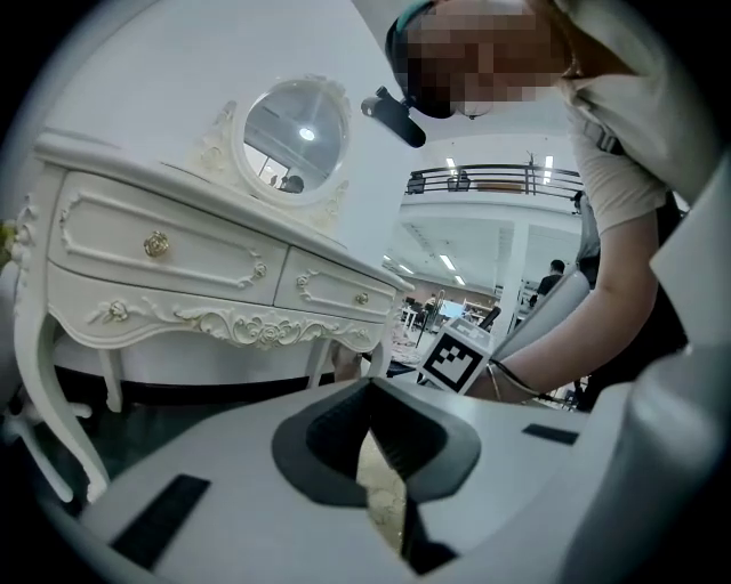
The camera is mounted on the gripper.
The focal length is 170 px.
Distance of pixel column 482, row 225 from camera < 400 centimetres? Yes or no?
yes
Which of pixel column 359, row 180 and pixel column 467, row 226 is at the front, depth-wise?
pixel column 359, row 180
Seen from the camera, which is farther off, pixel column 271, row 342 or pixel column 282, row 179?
pixel column 282, row 179
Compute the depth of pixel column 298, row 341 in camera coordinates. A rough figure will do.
35 centimetres
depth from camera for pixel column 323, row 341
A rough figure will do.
86 centimetres
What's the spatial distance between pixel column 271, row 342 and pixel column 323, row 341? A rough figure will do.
58 centimetres
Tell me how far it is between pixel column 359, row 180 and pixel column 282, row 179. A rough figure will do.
41 centimetres
